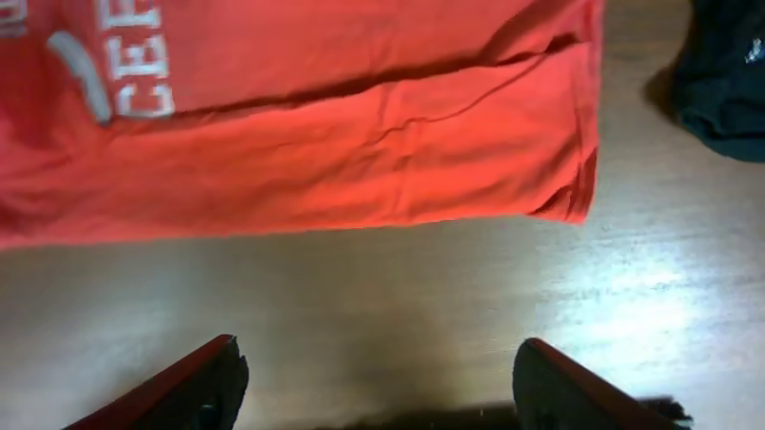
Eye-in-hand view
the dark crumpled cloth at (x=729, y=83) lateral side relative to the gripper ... Right
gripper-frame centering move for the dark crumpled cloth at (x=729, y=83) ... 10.1 in to the right, 1.6 in up
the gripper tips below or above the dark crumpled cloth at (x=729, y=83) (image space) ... Below
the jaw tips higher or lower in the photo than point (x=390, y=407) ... Higher
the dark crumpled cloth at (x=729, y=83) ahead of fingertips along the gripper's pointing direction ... 8.9 in
